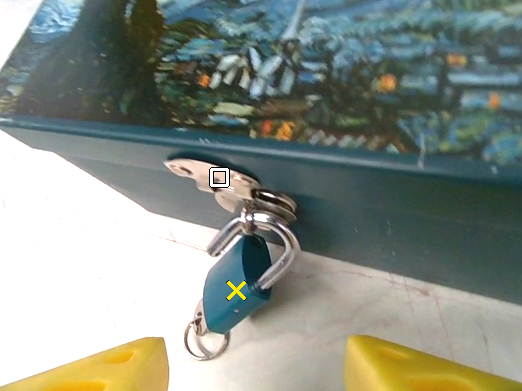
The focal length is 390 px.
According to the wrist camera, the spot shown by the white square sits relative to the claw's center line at 4.2 centimetres up.
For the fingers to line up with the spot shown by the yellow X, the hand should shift 0.5 centimetres left.
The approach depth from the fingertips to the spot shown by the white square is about 1.0 centimetres.
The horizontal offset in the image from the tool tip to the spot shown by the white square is 0.8 centimetres left.
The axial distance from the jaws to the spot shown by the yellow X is 2.0 centimetres.
